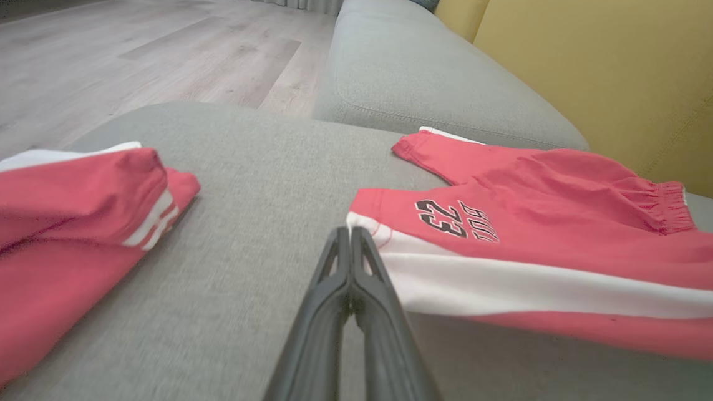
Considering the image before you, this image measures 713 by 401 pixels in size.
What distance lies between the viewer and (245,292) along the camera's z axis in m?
0.169

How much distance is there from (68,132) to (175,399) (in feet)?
3.605

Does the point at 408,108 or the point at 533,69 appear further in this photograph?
the point at 533,69

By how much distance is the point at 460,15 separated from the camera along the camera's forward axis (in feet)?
5.167

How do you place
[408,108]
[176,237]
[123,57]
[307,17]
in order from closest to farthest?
[176,237] → [408,108] → [123,57] → [307,17]

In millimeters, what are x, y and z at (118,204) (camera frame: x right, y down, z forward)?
(-119, 2, 147)

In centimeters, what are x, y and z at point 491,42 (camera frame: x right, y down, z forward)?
(54.1, -63.3, 123.6)

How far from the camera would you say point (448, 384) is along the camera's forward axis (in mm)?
150

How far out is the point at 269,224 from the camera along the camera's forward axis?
0.692 feet

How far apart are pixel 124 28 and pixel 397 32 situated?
166.1 cm

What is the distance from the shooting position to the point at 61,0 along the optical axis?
1.915m

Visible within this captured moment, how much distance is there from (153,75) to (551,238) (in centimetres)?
154.9

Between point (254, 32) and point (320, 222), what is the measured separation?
7.592 ft

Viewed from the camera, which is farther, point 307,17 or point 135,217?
point 307,17

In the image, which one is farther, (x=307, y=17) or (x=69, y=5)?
(x=307, y=17)

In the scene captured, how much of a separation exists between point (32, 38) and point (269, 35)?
1260 millimetres

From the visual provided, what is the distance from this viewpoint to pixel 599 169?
32.3 cm

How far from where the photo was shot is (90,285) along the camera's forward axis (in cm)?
13.8

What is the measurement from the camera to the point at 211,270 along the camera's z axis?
176 millimetres

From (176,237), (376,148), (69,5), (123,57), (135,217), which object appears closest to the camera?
(135,217)

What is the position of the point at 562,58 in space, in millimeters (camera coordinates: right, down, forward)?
(546, -375, 811)

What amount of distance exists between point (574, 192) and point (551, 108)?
0.518m

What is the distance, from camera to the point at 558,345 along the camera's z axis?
0.580ft
